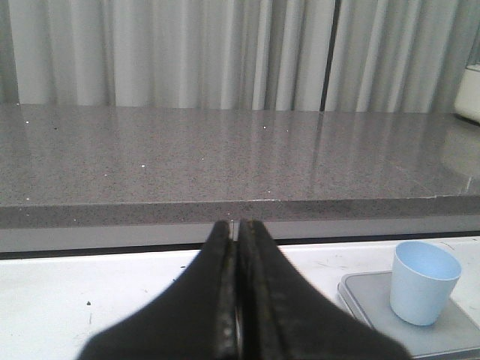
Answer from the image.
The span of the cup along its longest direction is 10.1 centimetres.
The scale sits 45.1 centimetres from the camera.
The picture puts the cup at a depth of 43.7 centimetres.
